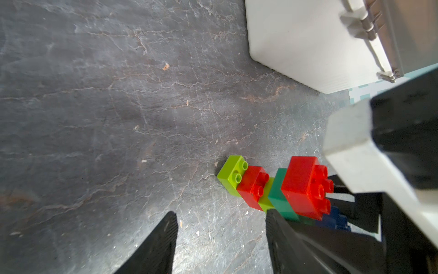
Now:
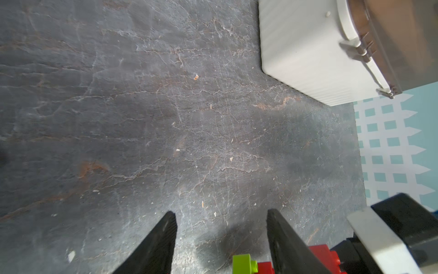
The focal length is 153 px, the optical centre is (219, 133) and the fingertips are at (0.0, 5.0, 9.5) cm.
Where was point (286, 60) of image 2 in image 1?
[277, 41]
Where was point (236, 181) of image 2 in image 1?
[223, 189]
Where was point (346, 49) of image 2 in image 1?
[348, 24]
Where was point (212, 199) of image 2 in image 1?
[194, 215]
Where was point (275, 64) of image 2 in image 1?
[265, 48]
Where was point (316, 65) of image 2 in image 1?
[312, 46]
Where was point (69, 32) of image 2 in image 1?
out of view
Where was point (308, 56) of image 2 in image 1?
[303, 36]
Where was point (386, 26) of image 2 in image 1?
out of view
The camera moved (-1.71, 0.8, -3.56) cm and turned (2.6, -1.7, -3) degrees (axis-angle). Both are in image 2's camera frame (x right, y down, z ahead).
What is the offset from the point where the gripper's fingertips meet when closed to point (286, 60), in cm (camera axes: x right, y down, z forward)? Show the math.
In image 1: (277, 41)
Lens distortion: small
Corrected for the turn = (277, 41) rotated by (-2.6, 1.7, 3) degrees = (285, 52)
Shift in y = 52 - 60 = -8 px, too small to triangulate
Depth ≈ 24.4 cm
Right of the camera ≈ 10.6 cm
Down from the camera ≈ -11.0 cm
Offset = (right, down, depth) - fingertips = (10.6, -11.0, 24.4) - (0.0, 5.0, 9.5) = (10.6, -16.0, 14.9) cm
Between the fingers? no
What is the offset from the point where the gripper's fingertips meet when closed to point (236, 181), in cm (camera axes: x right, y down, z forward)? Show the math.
In image 1: (223, 189)
Lens distortion: small
Corrected for the turn = (223, 189) rotated by (-2.6, 1.7, 3) degrees = (224, 197)
Shift in y = 197 - 181 = 16 px
Pixels from centre = 197 - 133 = 64 px
Depth = (focal length * move down - pixels from centre * move ahead) / shift = (153 * 0.8 - 64 * (-3.56)) / 16 = (122.4 - (-227.84)) / 16 = 350.24 / 16 = 21.9 cm
Right of the camera ≈ 2.4 cm
Down from the camera ≈ 6.4 cm
Offset = (right, down, depth) - fingertips = (2.4, 6.4, 21.9) - (0.0, 5.0, 9.5) = (2.4, 1.4, 12.4) cm
Between the fingers? no
